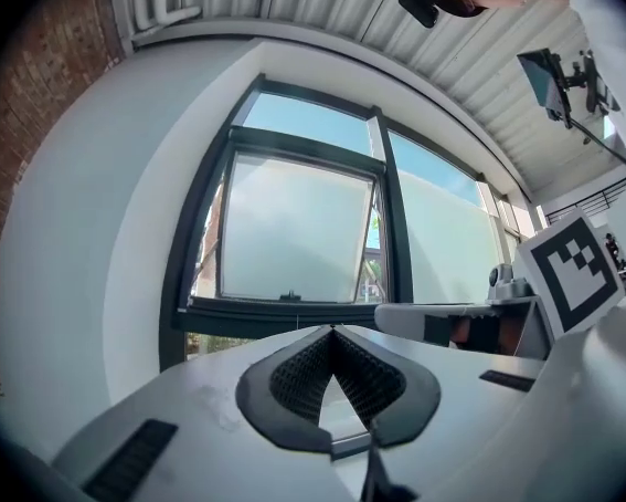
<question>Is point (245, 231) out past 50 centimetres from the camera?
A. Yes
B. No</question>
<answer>A</answer>
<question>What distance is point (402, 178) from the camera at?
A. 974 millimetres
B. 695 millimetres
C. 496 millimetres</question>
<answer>A</answer>
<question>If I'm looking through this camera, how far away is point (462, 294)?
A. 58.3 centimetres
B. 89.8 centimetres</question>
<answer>B</answer>
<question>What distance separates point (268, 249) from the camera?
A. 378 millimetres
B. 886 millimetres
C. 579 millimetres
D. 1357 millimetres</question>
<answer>B</answer>
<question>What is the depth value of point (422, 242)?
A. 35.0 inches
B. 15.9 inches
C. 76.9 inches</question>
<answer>A</answer>
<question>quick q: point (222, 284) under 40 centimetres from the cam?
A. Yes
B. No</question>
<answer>B</answer>
